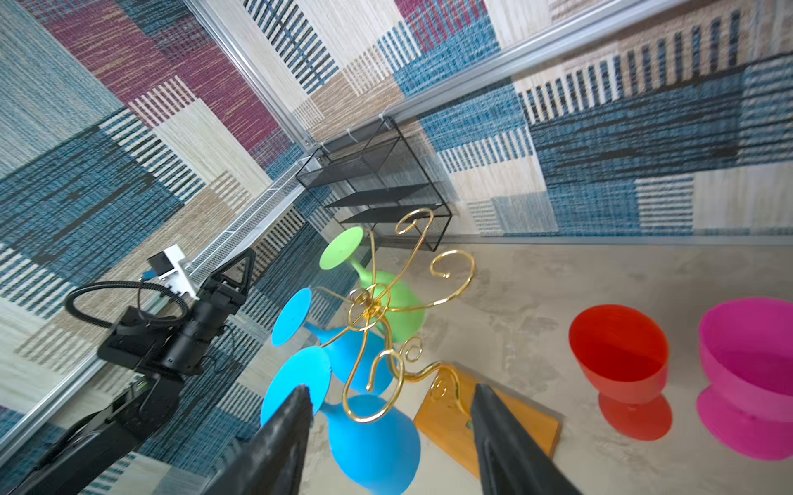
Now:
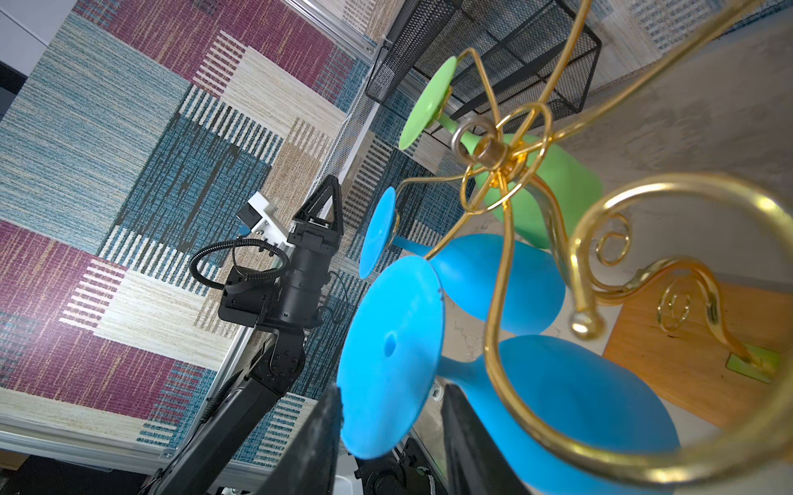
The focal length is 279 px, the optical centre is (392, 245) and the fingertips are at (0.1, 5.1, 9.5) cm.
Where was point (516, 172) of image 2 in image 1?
[375, 314]
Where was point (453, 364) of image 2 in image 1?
[327, 405]
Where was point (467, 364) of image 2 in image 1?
[334, 405]
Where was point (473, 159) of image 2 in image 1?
[356, 302]
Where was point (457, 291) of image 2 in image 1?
[335, 363]
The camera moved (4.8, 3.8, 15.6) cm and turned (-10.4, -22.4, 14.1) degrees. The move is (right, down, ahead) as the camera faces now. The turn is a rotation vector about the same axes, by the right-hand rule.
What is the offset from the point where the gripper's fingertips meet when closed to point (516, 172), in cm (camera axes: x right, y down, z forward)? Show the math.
Same point in image 1: (375, 314)
Lens distortion: small, but non-square pixels can throw off triangulation
Estimated depth ~ 13.7 cm
Right of the camera ~ 6.1 cm
Down from the camera ~ -3.3 cm
From the fingertips = (right, down, depth) - fingertips = (6.1, -3.3, 13.7) - (0.1, 5.1, 9.5) = (6.0, -8.4, 4.2) cm
Between the fingers? no
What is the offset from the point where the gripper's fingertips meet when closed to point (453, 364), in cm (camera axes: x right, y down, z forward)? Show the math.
Same point in image 1: (327, 405)
Lens distortion: small, but non-square pixels can throw off triangulation
Estimated depth ~ 13.4 cm
Right of the camera ~ 2.9 cm
Down from the camera ~ 5.4 cm
From the fingertips = (right, down, depth) - fingertips = (2.9, 5.4, 13.4) - (0.1, 5.1, 9.5) = (2.8, 0.3, 3.9) cm
Between the fingers? no
